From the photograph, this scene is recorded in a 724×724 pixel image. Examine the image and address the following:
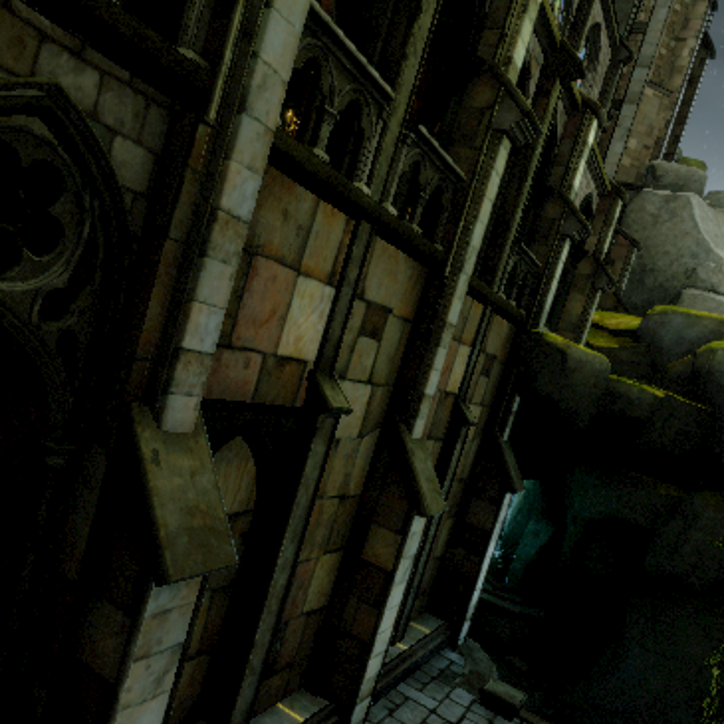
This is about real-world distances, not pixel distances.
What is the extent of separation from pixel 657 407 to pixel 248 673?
14.4 meters

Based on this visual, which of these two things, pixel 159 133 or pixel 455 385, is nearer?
pixel 159 133

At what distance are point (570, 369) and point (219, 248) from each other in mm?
12013

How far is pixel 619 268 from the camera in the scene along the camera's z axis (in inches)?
1063

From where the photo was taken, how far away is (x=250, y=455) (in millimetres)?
8092

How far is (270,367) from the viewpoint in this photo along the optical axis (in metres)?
7.99

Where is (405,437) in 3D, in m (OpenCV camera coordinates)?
(0.75, 1.35, 10.97)

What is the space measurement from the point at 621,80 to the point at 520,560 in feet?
76.2

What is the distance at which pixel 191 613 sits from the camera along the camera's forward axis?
20.2ft

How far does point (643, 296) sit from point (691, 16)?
1370 centimetres

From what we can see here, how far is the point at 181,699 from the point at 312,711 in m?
3.37

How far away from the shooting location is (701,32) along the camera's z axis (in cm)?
3066

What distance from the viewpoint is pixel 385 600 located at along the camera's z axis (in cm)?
1077

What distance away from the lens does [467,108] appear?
1126 cm

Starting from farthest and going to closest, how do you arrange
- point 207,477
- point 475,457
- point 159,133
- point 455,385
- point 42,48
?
point 475,457 → point 455,385 → point 207,477 → point 159,133 → point 42,48

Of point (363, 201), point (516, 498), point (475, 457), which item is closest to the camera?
point (363, 201)

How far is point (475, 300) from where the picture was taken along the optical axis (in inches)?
530

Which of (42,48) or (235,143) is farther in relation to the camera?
(235,143)

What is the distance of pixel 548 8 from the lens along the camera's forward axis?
12928 mm

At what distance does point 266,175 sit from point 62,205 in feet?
7.88

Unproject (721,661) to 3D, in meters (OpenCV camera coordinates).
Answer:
(9.19, 7.72, 15.96)

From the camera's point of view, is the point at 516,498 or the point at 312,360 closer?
the point at 312,360

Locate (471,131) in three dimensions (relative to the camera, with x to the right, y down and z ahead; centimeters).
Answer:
(184, -387, 1116)
